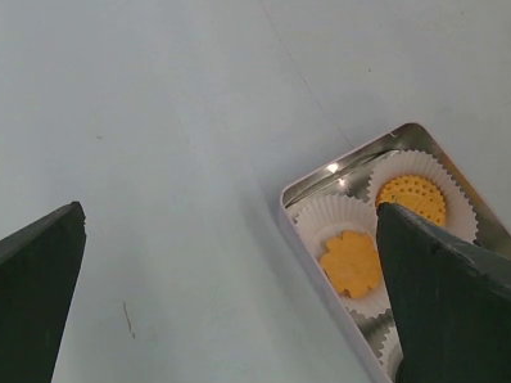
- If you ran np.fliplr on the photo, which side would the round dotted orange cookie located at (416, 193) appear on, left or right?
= left
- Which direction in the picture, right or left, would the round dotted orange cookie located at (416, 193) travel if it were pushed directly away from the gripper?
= right
